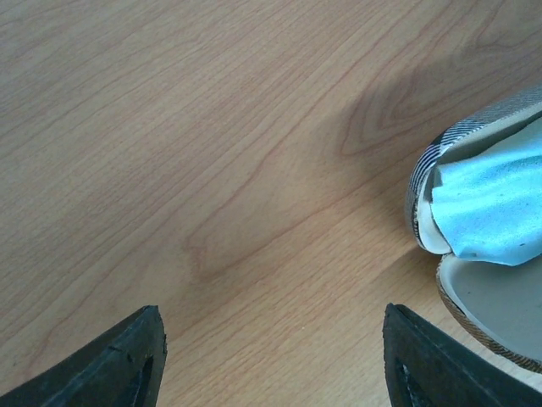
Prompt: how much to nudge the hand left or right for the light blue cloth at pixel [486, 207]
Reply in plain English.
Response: That's 9.0 centimeters right.

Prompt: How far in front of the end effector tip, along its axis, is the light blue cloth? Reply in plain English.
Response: Still 5.4 centimeters.

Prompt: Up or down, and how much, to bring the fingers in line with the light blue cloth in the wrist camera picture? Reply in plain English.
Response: 1.3 centimeters up in the wrist view.

